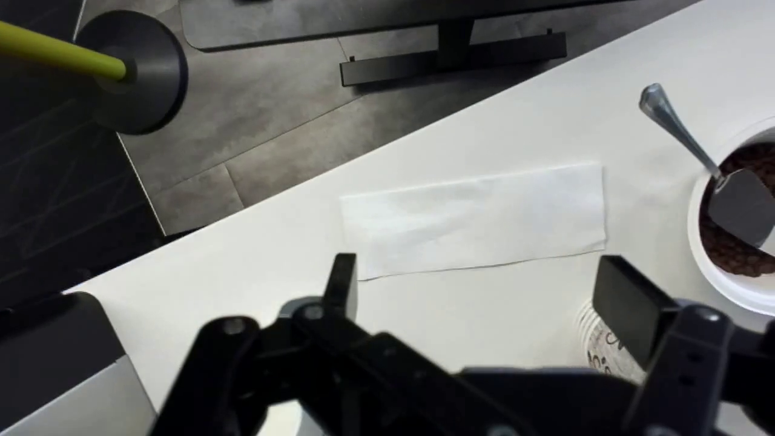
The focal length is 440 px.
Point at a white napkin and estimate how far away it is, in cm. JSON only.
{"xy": [496, 220], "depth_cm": 41.0}
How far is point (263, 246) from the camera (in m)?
0.44
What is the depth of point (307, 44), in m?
1.31
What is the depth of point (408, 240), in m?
0.42
